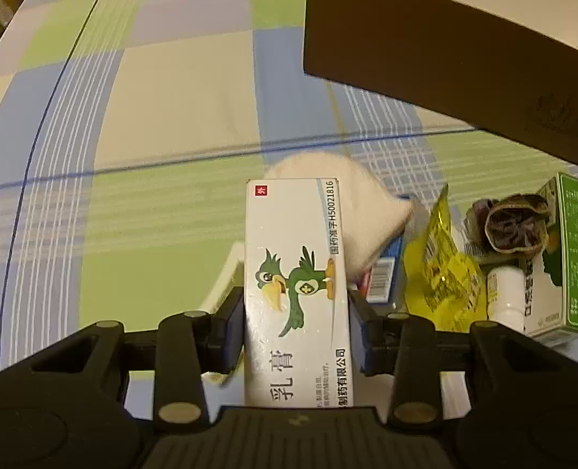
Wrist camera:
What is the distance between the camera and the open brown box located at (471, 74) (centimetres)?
29.6 centimetres
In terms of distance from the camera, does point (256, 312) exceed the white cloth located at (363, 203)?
No
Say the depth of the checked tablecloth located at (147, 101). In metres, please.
0.350 metres
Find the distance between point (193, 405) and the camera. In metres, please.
0.066 metres
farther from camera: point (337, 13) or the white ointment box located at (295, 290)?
Point (337, 13)
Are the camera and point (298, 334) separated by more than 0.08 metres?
Yes
